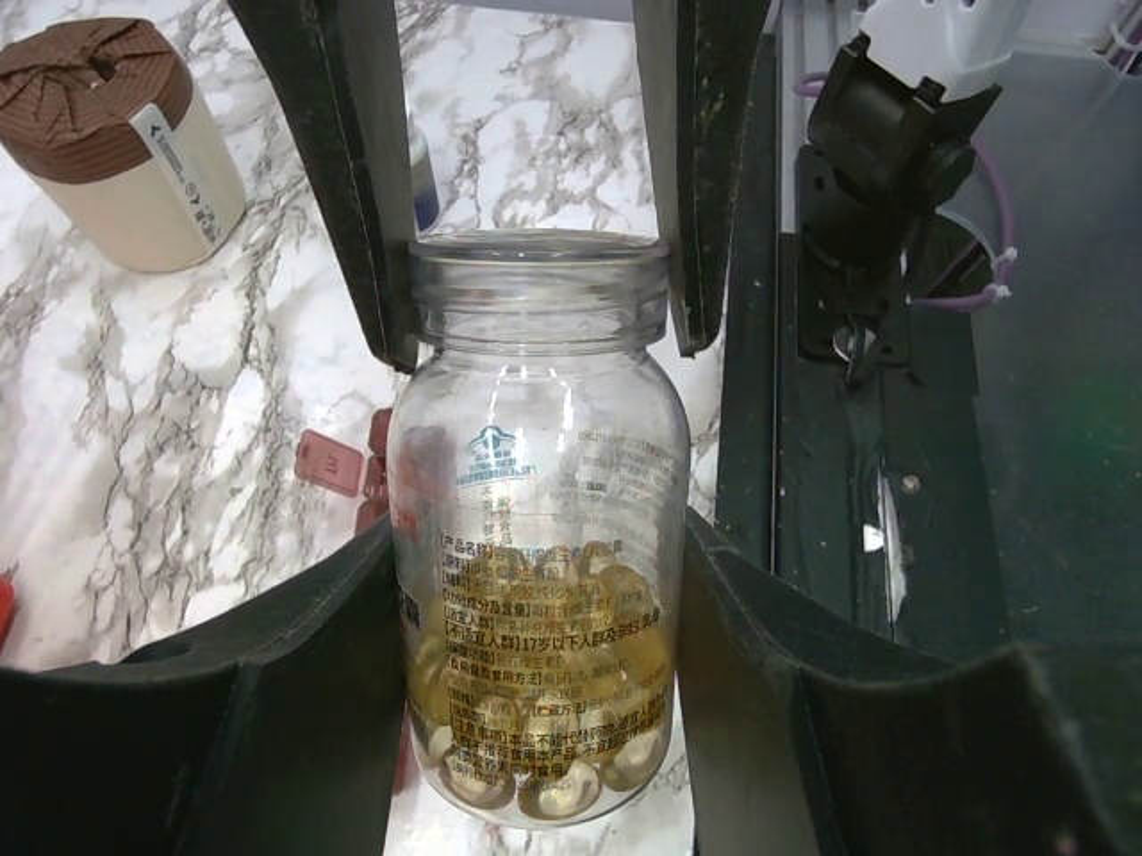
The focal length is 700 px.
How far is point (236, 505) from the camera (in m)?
0.396
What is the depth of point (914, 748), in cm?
4.6
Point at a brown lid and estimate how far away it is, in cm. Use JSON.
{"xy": [77, 79], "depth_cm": 40.4}
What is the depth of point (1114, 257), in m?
0.497
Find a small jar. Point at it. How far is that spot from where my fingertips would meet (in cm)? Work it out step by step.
Where the fingertips would meet: pixel (545, 524), depth ≈ 14.9 cm
Small jar: pixel (541, 436), depth ≈ 10.1 cm
Forward = object depth - fingertip depth = 10.1 - 14.9 = -4.8 cm
Right of the fingertips ≈ 0.1 cm
Down from the fingertips ≈ -1.9 cm
Total distance = sqrt(forward^2 + right^2 + down^2) = sqrt((-4.8)^2 + 0.1^2 + (-1.9)^2) = 5.2 cm
